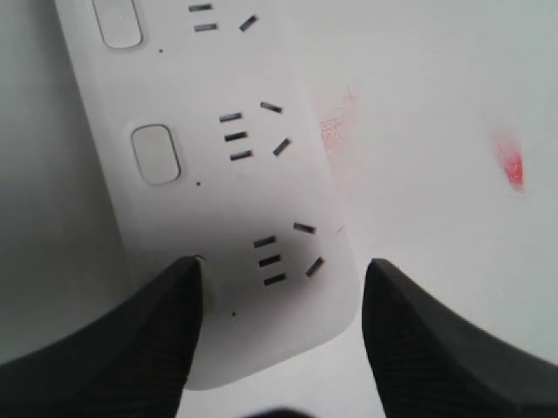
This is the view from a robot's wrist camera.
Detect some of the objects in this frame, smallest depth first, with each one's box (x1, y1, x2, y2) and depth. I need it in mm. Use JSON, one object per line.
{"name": "white plastic panel", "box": [93, 0, 142, 49], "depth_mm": 125}
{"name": "white plastic panel", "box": [57, 0, 358, 389], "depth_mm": 138}

